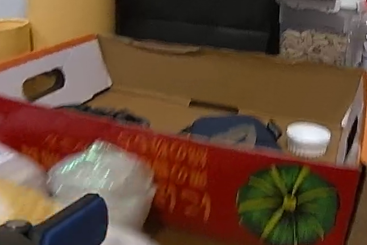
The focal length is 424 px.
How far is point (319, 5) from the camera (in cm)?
56.7
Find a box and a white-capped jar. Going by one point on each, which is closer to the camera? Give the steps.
Box: pixel (189, 172), depth ≈ 24.4 cm
White-capped jar: pixel (307, 138), depth ≈ 37.7 cm
Comparison: 24.4 < 37.7
Answer: box
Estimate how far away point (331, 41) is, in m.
0.589
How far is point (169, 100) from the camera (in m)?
0.490
